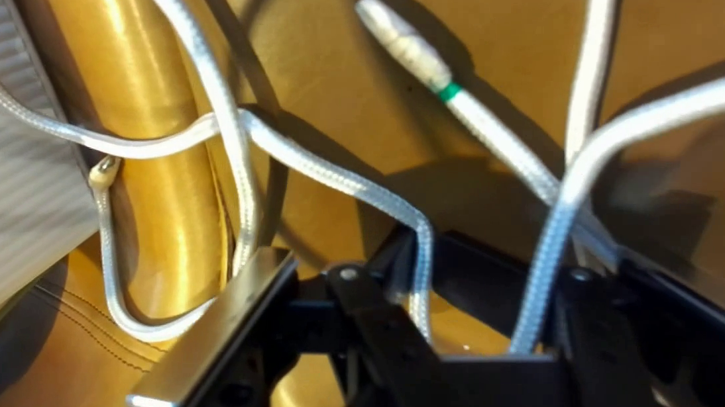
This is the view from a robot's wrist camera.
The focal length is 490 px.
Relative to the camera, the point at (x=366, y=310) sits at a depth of 105 millimeters.
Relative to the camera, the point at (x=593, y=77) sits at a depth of 115 millimeters.
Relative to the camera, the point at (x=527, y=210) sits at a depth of 141 millimeters.
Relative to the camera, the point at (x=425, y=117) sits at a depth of 141 millimeters.
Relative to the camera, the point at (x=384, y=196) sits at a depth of 150 millimeters.
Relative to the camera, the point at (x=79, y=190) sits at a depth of 227 millimeters.
